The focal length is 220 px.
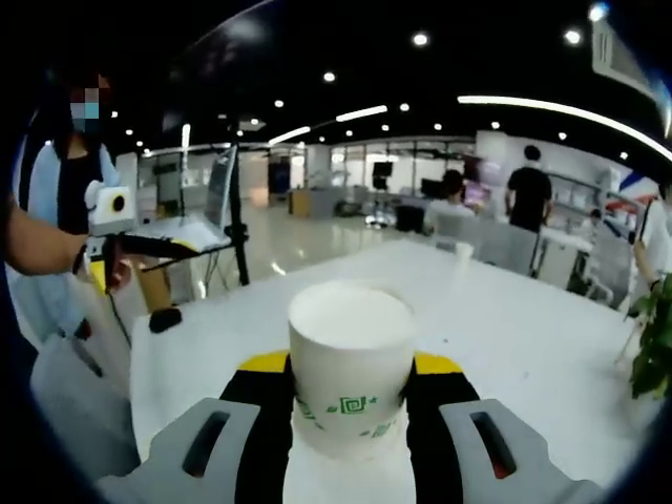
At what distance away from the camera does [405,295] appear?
595 mm

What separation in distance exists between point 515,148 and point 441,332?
5.037 metres

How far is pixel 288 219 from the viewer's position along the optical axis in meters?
5.491

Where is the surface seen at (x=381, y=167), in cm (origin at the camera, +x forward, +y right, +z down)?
(448.9, 74.3, -187.1)

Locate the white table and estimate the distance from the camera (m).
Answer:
(525, 336), 0.381 m

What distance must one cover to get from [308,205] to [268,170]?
1.849 meters

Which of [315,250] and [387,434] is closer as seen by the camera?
[387,434]

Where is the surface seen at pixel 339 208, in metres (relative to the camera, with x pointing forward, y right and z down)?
(5.784, -0.194, -1.216)

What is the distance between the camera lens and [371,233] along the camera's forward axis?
460.2 centimetres

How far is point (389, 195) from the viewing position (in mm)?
5573

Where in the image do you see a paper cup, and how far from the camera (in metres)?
[350,362], 0.067 metres

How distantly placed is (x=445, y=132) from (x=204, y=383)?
20.053ft

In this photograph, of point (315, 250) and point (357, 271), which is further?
point (315, 250)

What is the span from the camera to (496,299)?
0.560 m

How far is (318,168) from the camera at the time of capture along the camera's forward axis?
5915 mm

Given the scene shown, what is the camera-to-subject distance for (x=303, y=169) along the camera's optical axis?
5897 mm

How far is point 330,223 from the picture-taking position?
17.462ft

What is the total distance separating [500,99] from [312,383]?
3.656m

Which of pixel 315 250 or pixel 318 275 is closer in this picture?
pixel 318 275
